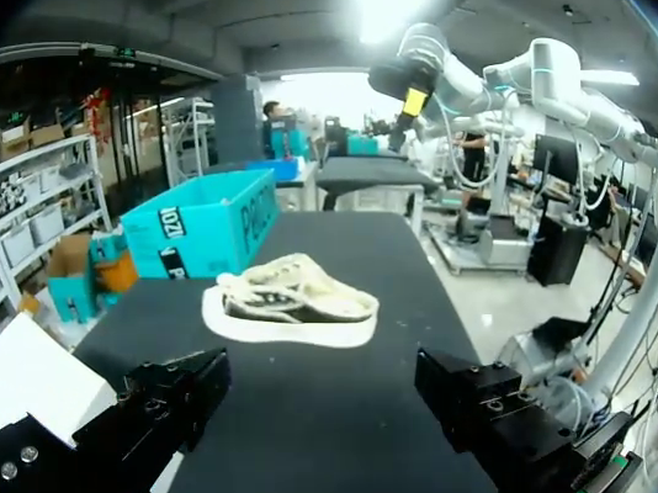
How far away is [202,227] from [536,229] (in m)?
2.617

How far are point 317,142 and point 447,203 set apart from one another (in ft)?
10.941

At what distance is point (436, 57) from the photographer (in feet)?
1.188

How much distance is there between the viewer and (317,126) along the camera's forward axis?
5217mm

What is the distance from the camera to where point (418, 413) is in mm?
236

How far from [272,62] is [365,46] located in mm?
1990

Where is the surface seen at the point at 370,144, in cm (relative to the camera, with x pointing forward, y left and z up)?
(282.3, -47.7, 117.3)

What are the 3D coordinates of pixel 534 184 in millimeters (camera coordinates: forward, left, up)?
(1766, -1849, 594)

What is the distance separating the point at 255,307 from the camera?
33.3 cm

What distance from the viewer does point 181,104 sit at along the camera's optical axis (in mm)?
3110

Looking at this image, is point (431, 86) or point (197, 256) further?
point (197, 256)

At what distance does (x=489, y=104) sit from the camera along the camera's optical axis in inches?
21.56

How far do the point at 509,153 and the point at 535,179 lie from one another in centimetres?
43.9

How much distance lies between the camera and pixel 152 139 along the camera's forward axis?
8.661 ft

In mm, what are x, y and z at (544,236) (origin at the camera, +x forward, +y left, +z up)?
(1645, -1814, 123)

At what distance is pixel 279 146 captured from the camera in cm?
193.2

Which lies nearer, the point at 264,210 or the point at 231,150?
the point at 264,210

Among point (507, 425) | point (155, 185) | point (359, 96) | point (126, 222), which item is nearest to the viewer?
point (507, 425)

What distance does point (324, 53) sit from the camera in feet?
14.380

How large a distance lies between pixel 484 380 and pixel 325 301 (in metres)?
0.291

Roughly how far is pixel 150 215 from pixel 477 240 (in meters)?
2.422

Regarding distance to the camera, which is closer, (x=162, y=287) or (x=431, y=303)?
(x=431, y=303)

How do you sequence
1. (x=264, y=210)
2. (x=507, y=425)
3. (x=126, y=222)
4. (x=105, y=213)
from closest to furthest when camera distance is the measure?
(x=507, y=425) → (x=126, y=222) → (x=264, y=210) → (x=105, y=213)
